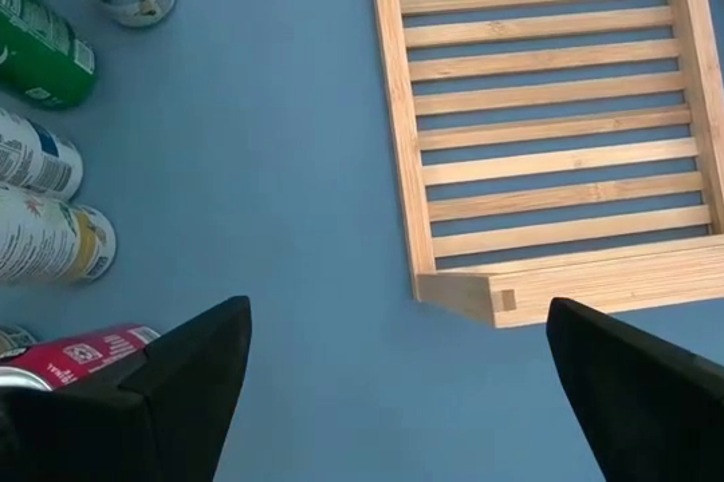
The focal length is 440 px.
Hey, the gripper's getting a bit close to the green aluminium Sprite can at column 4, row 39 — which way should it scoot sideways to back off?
right
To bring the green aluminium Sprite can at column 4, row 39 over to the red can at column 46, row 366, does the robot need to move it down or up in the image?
down
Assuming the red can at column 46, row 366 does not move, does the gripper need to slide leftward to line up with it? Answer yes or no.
yes
